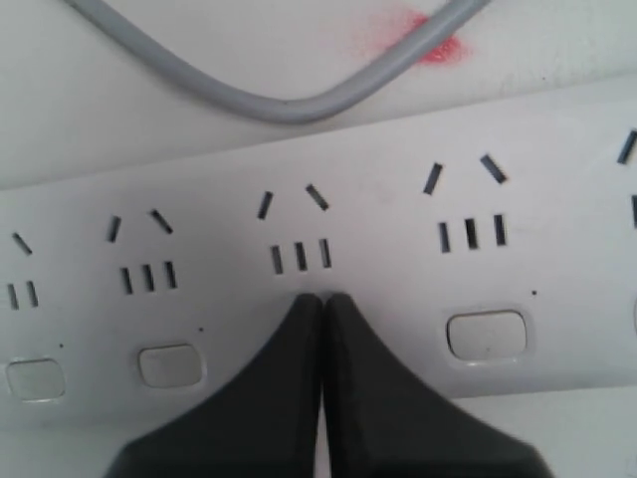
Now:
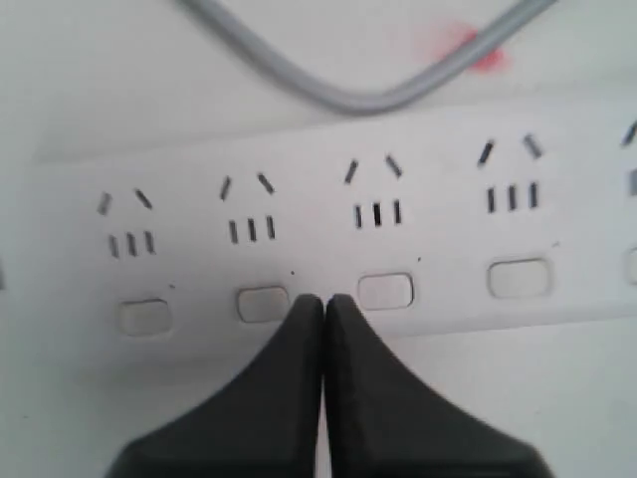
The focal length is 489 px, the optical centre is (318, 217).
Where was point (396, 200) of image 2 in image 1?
[323, 239]
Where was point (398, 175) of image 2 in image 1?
[324, 208]
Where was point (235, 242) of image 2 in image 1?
[129, 293]
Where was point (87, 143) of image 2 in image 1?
out of view
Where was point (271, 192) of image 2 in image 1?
[168, 232]
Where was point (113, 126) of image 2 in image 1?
out of view
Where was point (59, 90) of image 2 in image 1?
out of view
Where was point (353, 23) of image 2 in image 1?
out of view
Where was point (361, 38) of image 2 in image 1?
out of view
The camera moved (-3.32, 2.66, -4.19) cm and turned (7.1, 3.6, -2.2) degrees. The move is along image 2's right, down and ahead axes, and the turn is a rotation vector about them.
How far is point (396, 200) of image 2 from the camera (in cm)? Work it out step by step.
Match in image 1: (323, 239)
Lens distortion: small
Without the rotation = (323, 239) rotated by (-7.1, -3.6, 2.2) degrees = (290, 300)
Parallax in x = 290 - 396 = -106 px
Pixels from centre = 290 - 318 = -28 px
Depth = (focal length * move right - pixels from centre * move ahead) / parallax = (489 * (-3.32) - (-28) * (-4.19)) / (-106) = (-1623.48 - 117.32) / (-106) = -1740.8 / (-106) = 16.4 cm
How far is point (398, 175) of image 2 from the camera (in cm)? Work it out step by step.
Match in image 1: (324, 208)
Lens distortion: small
Without the rotation = (324, 208) rotated by (-7.1, -3.6, 2.2) degrees = (292, 268)
Parallax in x = 292 - 398 = -106 px
Pixels from centre = 292 - 318 = -26 px
Depth = (focal length * move right - pixels from centre * move ahead) / parallax = (489 * (-3.32) - (-26) * (-4.19)) / (-106) = (-1623.48 - 108.94) / (-106) = -1732.42 / (-106) = 16.3 cm
